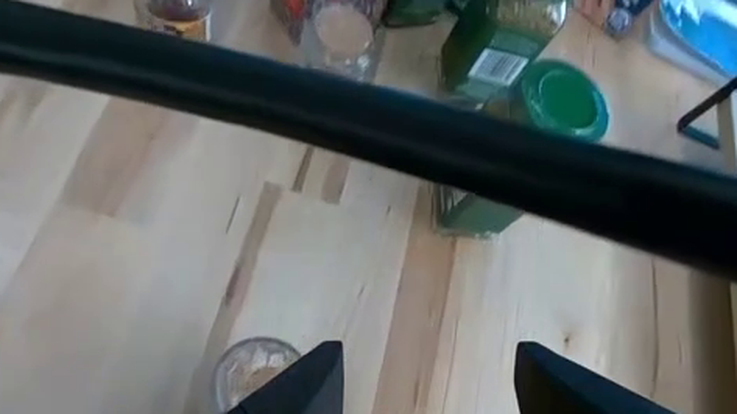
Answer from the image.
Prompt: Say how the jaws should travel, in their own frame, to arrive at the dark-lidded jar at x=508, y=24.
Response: Right by 5.4 cm; up by 8.8 cm; forward by 20.0 cm.

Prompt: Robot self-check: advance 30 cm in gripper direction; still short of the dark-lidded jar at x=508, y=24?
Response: No.

